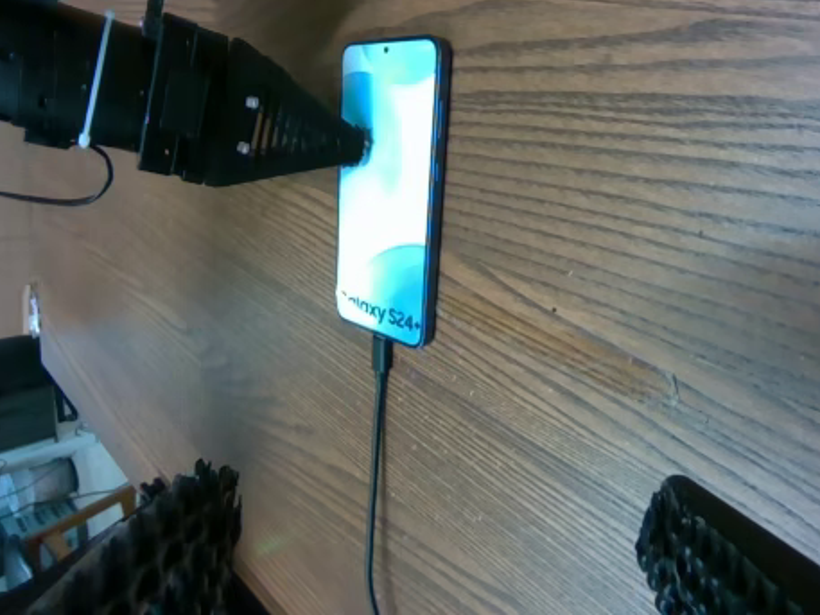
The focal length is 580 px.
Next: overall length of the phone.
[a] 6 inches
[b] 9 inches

a

